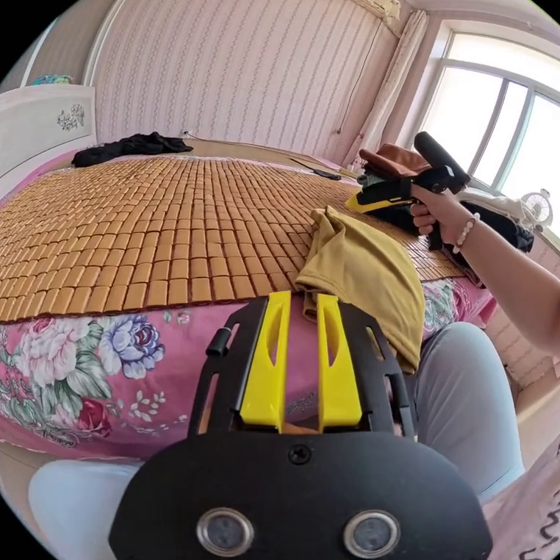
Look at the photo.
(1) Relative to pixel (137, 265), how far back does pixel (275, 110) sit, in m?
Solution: 1.495 m
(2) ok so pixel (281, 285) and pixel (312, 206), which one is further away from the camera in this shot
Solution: pixel (312, 206)
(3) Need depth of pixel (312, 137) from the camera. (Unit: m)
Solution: 2.078 m
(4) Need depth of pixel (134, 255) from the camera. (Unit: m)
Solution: 0.278 m
